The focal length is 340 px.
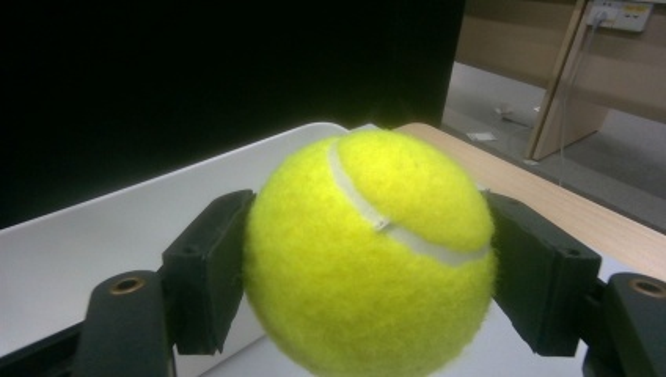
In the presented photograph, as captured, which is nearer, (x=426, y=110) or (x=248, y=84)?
(x=248, y=84)

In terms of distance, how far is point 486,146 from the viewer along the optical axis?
1.767 metres

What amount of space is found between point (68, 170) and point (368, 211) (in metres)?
1.214

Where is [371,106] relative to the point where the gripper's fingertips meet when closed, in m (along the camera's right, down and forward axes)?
(0.159, -0.360, 1.357)

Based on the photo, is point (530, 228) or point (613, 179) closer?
point (530, 228)

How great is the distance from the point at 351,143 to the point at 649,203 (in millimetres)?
1845

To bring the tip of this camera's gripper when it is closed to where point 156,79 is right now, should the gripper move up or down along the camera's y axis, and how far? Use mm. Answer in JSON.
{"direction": "up", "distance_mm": 321}

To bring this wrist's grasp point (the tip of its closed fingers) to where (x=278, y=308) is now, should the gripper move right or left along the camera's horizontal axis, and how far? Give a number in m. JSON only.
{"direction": "left", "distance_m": 0.021}

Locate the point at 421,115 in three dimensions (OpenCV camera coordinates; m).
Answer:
(0.376, -0.306, 1.438)

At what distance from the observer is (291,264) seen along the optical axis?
0.073 m

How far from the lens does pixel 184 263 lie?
6.5cm

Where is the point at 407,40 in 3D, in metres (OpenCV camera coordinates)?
(0.282, -0.555, 1.275)

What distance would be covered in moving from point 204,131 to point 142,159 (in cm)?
21.5

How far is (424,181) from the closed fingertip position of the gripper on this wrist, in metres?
0.039

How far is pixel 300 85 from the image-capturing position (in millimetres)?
1245

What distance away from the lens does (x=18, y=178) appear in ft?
3.098

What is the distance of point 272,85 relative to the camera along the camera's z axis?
1.185 metres

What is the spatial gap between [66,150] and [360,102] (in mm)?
1021

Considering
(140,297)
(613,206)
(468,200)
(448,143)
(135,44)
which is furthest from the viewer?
(613,206)

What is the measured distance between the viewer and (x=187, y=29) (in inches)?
37.65

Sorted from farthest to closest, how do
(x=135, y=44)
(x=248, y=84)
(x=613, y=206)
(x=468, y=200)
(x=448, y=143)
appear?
1. (x=613, y=206)
2. (x=248, y=84)
3. (x=135, y=44)
4. (x=448, y=143)
5. (x=468, y=200)

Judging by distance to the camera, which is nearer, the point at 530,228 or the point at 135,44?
the point at 530,228

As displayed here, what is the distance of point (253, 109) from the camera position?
119.7cm

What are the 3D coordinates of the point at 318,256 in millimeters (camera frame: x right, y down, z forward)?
(-3, 14, 71)

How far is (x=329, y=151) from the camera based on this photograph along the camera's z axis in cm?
8.0

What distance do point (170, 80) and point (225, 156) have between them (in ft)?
2.944

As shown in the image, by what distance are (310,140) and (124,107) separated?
921 millimetres
